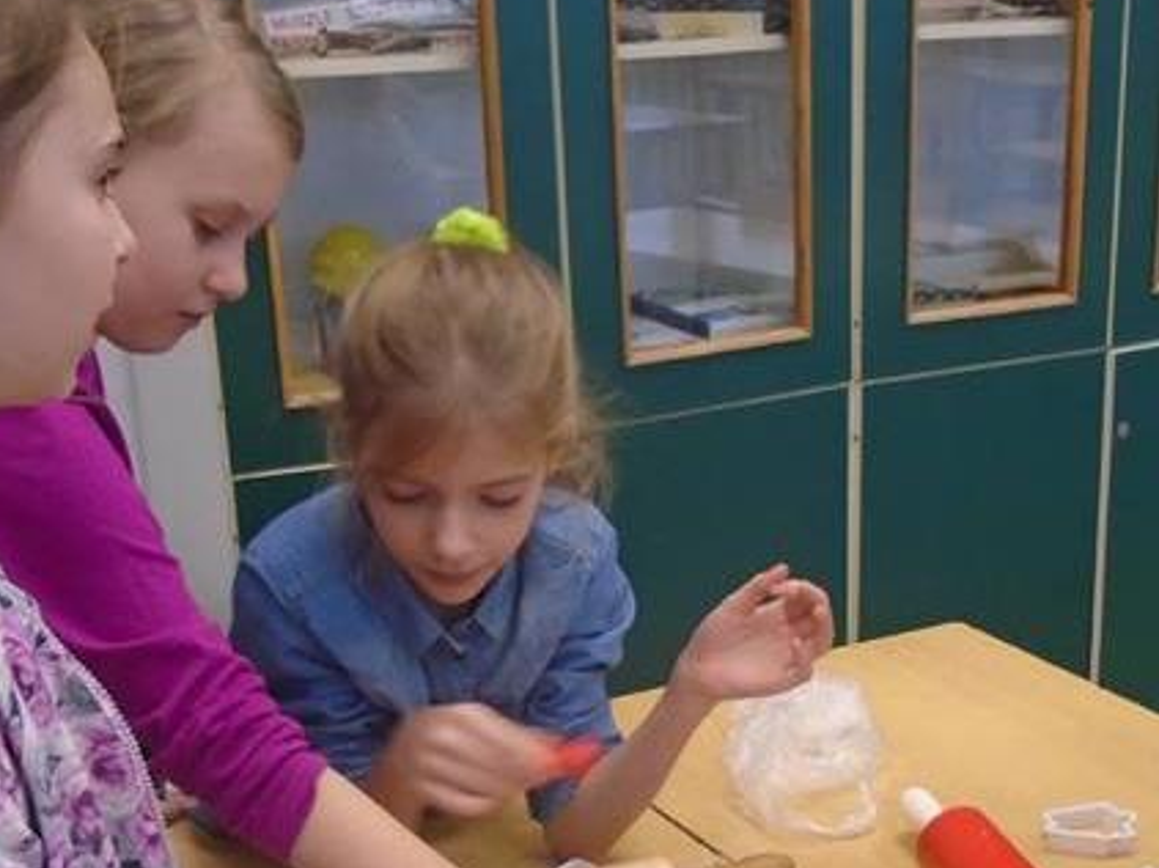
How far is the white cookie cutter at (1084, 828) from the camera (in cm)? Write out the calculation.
Edge pixels: (1041, 828), (1139, 828)
Real size parallel to the image plane ~ 6.6 cm
Size in the image = 1139 - 1041 = 98 px
Focal length ~ 1780 px
Depth = focal length * real size / size in the image = 1780 * 6.6 / 98 = 119.9 cm
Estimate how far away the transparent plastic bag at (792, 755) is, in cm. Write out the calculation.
Edge pixels: (820, 671), (820, 839)
Real size parallel to the image plane ~ 12.1 cm
Size in the image = 839 - 671 = 168 px
Depth = focal length * real size / size in the image = 1780 * 12.1 / 168 = 128.2 cm
